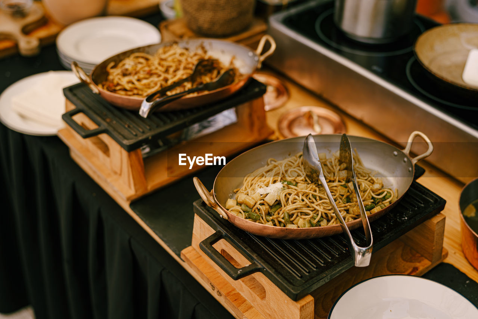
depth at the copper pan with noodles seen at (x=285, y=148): 121 centimeters
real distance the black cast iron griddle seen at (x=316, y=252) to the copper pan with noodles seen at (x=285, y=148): 23 centimeters
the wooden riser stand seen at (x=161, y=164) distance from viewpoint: 137 centimeters
